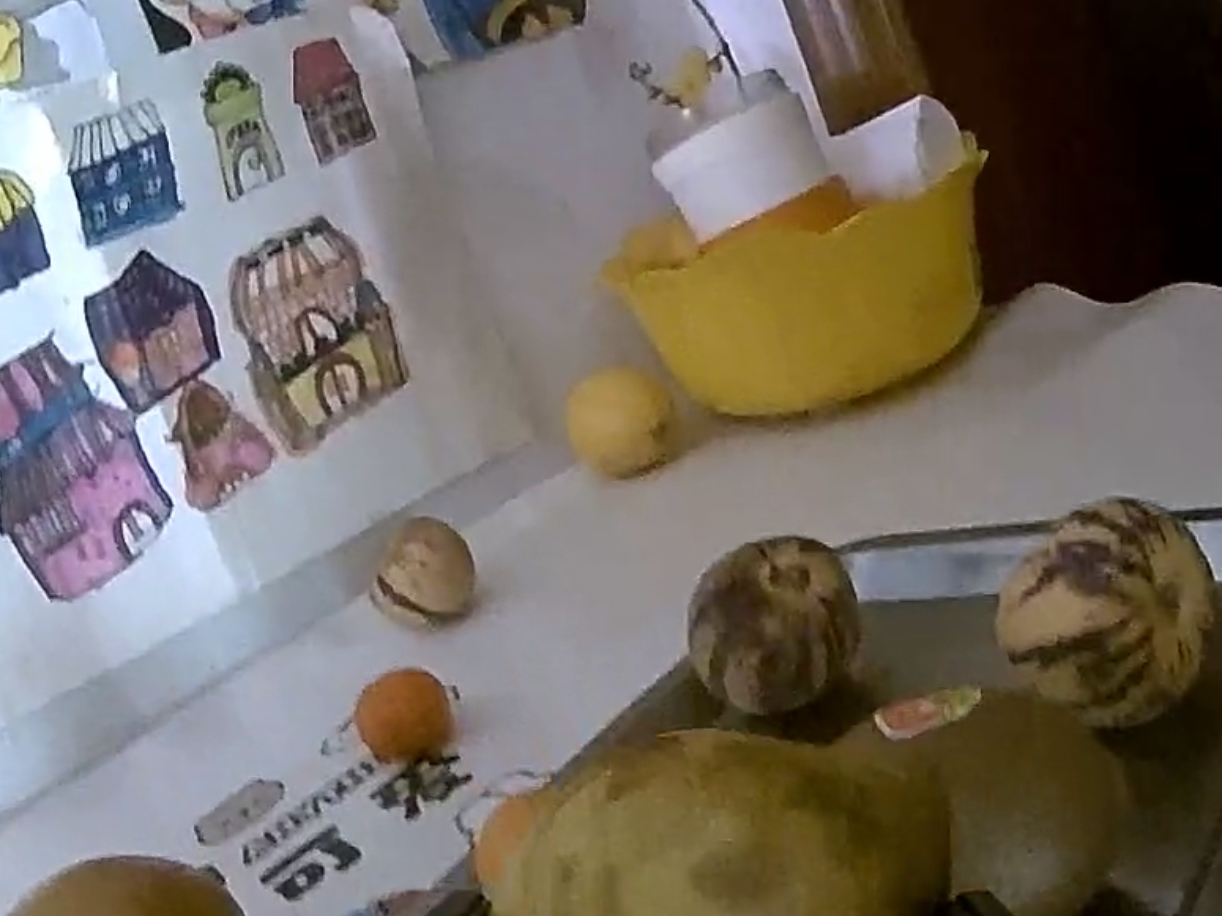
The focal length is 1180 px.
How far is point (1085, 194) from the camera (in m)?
0.70
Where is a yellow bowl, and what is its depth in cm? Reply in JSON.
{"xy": [781, 317], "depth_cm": 52.6}
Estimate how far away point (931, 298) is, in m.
0.54
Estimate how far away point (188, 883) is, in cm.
20.1
